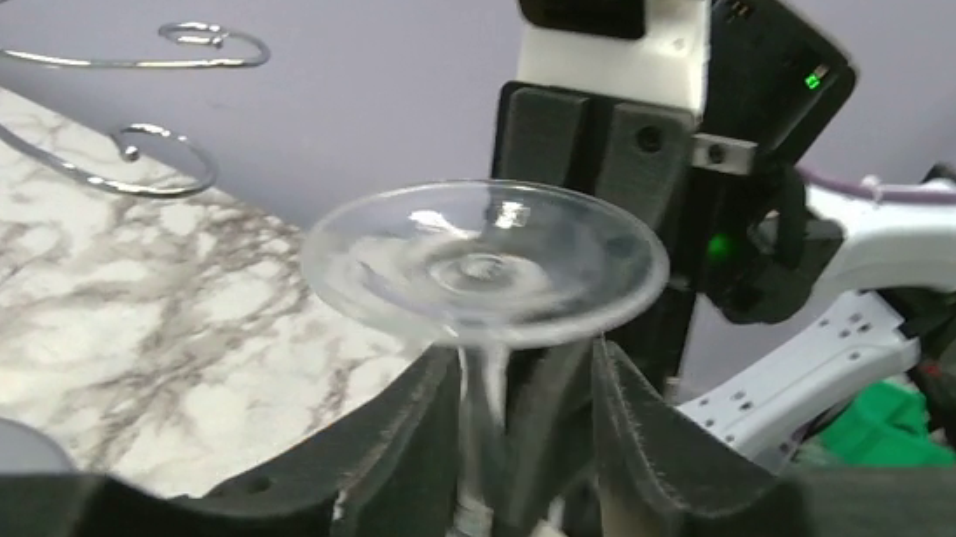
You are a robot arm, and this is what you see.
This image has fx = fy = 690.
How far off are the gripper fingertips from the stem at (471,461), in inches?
1.1
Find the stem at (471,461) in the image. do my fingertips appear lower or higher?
higher
